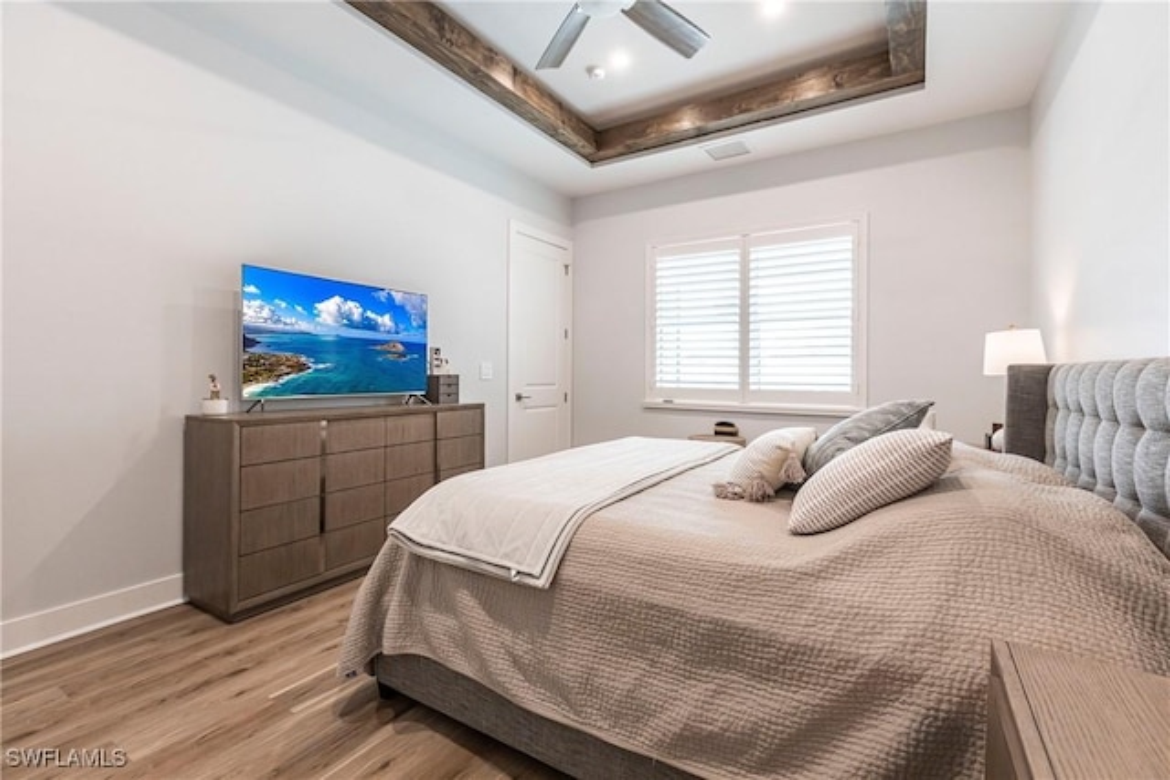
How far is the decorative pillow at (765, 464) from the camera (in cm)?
179.1
